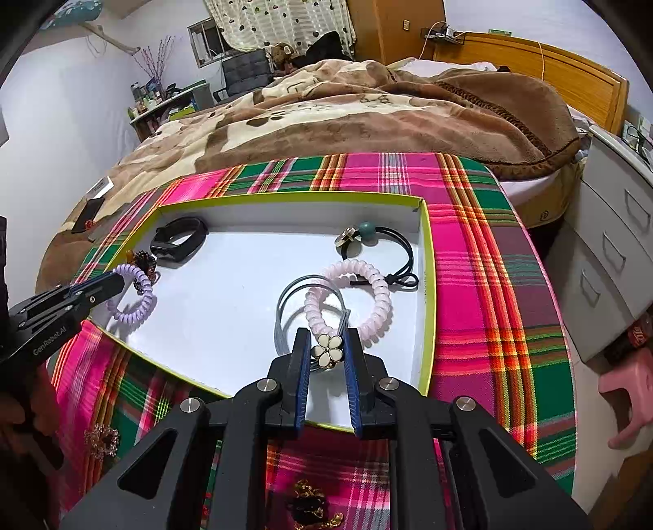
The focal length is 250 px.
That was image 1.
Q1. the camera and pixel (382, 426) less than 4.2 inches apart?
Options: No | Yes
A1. Yes

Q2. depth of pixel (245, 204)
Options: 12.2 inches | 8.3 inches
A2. 8.3 inches

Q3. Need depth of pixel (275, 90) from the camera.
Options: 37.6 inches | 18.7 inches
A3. 37.6 inches

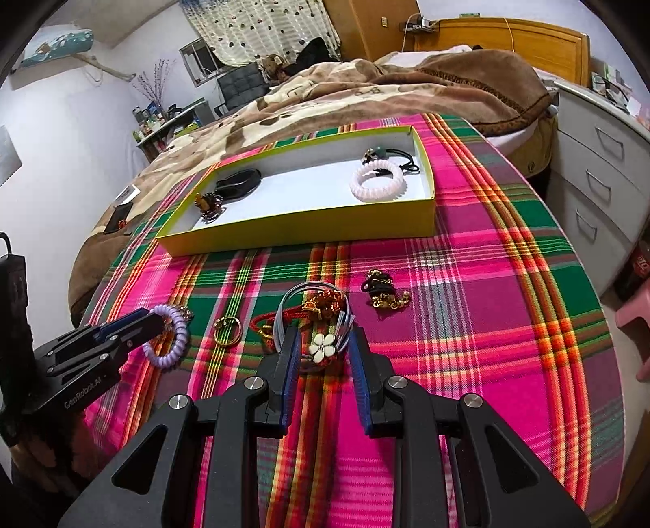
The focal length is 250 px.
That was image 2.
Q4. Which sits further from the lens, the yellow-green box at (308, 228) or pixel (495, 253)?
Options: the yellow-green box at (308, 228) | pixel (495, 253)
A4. the yellow-green box at (308, 228)

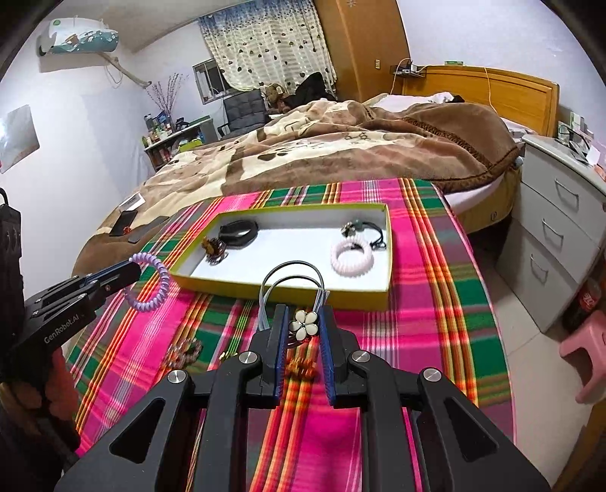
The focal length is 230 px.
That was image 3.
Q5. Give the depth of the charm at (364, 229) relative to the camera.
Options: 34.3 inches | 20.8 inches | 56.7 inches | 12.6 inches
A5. 12.6 inches

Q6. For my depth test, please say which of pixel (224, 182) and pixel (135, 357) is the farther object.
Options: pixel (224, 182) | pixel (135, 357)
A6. pixel (224, 182)

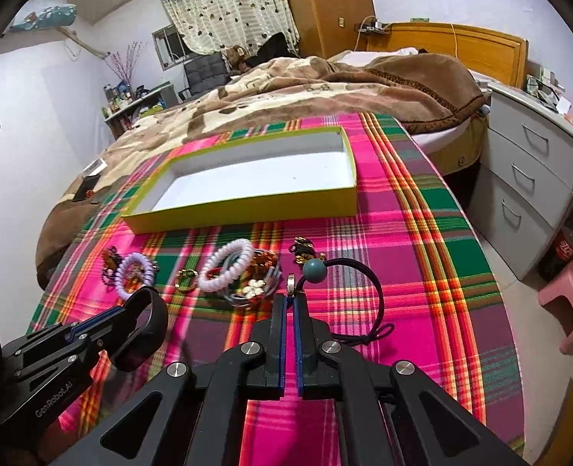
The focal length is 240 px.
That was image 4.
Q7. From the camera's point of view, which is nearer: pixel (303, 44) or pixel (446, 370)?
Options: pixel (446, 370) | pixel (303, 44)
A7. pixel (446, 370)

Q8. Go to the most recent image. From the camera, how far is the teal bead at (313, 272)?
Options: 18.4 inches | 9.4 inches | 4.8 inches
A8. 4.8 inches

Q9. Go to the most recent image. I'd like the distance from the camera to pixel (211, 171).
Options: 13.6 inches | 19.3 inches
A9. 13.6 inches

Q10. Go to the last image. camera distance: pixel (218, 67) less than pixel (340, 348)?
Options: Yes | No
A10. No

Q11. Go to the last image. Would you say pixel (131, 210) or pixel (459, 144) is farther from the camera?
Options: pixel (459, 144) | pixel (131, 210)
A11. pixel (459, 144)

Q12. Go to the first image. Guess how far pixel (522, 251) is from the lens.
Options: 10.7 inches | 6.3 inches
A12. 6.3 inches

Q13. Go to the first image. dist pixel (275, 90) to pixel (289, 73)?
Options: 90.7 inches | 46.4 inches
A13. 46.4 inches

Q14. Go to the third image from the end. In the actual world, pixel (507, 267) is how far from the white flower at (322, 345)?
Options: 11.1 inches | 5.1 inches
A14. 5.1 inches

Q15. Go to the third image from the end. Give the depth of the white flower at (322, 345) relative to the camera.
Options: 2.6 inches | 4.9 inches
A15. 4.9 inches

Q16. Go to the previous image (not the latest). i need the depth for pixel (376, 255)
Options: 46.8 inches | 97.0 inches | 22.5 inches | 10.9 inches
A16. 10.9 inches

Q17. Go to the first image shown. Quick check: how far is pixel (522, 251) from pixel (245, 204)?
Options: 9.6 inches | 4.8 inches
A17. 9.6 inches

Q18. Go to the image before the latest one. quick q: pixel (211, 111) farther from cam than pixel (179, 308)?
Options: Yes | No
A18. Yes

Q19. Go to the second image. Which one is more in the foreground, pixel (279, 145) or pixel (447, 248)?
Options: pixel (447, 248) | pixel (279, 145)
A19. pixel (447, 248)

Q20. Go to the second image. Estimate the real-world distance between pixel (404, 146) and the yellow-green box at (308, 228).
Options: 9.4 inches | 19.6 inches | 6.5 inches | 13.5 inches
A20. 6.5 inches

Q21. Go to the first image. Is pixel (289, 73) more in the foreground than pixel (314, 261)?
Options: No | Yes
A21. No

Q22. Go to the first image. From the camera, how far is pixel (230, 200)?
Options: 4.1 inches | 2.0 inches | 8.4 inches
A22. 8.4 inches

